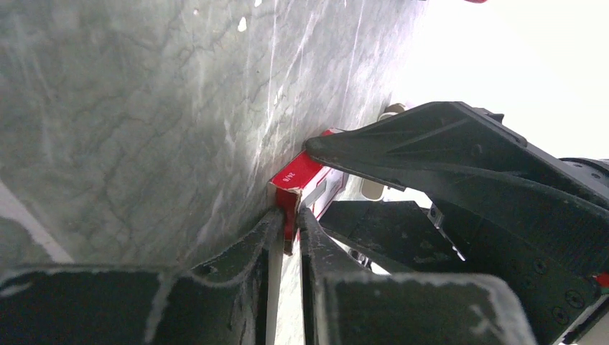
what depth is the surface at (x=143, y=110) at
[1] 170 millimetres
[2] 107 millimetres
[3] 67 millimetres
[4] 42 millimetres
[3]
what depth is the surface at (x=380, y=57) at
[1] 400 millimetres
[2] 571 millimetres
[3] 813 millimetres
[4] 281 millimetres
[4]
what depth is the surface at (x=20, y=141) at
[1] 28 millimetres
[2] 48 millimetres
[2]
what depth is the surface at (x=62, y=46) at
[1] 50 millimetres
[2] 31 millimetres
[1]
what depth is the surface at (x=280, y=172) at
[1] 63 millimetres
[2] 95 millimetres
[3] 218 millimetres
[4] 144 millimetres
[4]
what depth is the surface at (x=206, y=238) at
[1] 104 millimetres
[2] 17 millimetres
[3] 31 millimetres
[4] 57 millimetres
[1]
